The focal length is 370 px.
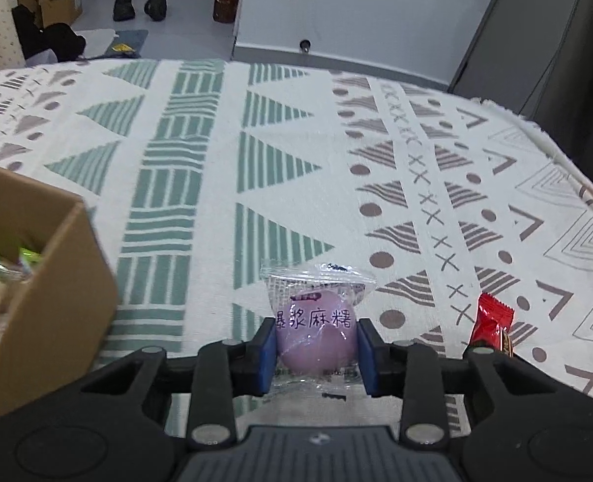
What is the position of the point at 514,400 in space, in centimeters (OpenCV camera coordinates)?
(4.6, 3.4, 6.3)

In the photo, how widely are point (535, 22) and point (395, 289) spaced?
119.1cm

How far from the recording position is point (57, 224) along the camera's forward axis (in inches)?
6.07

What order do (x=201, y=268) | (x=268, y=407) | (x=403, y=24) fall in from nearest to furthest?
(x=268, y=407), (x=201, y=268), (x=403, y=24)

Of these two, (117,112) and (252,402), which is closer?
(252,402)

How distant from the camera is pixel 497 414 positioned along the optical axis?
0.193 ft

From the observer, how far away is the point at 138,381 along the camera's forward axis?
77 millimetres

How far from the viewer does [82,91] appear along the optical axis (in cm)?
34.3

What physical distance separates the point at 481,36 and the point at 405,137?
4.035 ft

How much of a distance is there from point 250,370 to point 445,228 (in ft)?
0.817

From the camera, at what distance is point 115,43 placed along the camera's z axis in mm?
1280

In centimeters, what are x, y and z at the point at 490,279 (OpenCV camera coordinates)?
(15.9, 3.2, 27.0)

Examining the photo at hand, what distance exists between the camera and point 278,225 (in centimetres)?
27.2

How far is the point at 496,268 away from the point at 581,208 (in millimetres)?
157

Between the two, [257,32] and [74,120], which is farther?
[257,32]

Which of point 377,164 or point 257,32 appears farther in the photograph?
point 257,32

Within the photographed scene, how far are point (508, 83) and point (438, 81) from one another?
40.3cm

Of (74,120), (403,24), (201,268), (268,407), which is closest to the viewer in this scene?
(268,407)

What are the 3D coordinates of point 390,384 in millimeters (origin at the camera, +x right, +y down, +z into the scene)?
(27, 42, 99)

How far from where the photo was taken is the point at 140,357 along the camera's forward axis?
3.50 inches

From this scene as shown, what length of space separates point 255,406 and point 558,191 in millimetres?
377

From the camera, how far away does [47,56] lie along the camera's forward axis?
868 mm

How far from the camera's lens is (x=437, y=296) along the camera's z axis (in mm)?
258
